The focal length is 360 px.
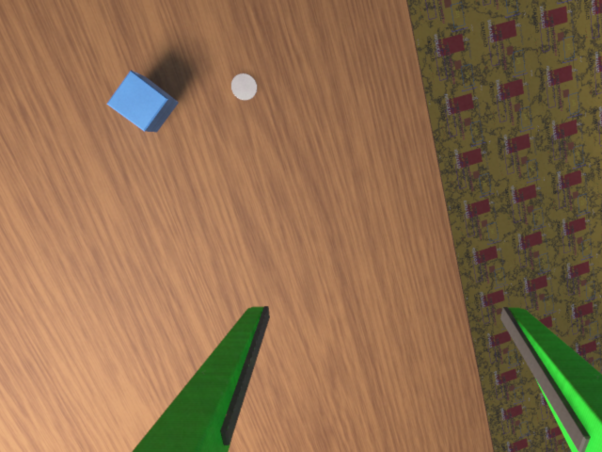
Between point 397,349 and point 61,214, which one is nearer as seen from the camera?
point 61,214

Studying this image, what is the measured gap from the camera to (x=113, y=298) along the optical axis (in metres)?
0.395

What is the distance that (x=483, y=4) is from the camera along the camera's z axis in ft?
3.503

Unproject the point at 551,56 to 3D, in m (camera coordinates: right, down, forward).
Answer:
(0.828, -0.557, 1.111)

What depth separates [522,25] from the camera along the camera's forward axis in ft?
3.563

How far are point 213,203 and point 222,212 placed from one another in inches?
0.49

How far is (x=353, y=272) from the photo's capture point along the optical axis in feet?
1.321

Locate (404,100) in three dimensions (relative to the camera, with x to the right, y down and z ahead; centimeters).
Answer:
(10.8, -12.9, 36.2)

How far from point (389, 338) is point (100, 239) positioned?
13.01 inches

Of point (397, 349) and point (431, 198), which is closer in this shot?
point (431, 198)

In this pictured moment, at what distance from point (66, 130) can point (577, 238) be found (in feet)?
5.106

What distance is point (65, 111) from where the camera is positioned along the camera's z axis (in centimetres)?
35.3

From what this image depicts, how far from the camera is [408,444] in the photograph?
1.514 ft

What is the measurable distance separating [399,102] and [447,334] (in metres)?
0.280

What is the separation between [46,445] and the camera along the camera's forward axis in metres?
0.430

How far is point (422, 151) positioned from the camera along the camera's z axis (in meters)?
0.375
